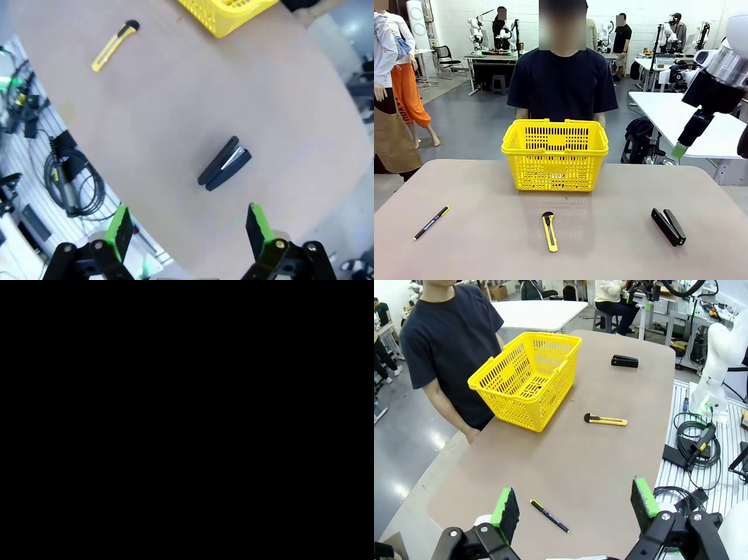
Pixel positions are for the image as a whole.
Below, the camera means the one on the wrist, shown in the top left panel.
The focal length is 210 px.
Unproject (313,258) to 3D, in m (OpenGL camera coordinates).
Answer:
(0.058, -0.052, -0.075)

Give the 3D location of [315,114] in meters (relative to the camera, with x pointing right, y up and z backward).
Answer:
(0.293, 0.069, -0.420)

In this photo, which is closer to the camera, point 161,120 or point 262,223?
point 262,223

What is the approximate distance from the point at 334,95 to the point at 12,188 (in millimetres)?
1018

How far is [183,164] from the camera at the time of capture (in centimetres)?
44.2

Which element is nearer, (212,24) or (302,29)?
(212,24)

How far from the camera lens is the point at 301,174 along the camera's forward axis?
0.434 m

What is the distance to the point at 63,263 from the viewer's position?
0.075 metres

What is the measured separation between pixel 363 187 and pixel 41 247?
214.3 centimetres

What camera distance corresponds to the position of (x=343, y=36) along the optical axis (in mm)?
1210

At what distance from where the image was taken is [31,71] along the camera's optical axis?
570 millimetres

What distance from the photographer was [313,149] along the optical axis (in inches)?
16.84

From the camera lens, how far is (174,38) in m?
0.418

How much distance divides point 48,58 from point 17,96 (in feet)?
0.905

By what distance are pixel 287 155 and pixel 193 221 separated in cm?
25.5

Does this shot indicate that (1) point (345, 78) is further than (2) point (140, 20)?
Yes

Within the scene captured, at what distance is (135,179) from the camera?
450 millimetres
